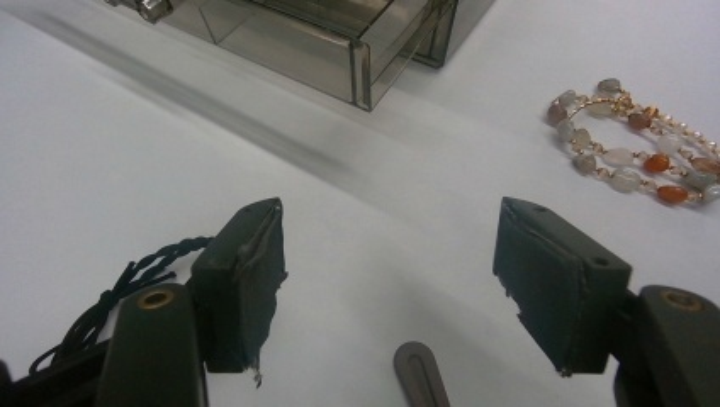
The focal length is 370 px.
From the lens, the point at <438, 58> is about 19 centimetres away.
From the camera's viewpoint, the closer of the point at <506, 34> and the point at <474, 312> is the point at <474, 312>.
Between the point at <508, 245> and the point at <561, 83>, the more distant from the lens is the point at <561, 83>.
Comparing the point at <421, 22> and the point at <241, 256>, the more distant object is the point at <421, 22>.
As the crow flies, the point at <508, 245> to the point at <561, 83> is 15 centimetres.
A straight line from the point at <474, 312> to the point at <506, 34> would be 17 centimetres long.
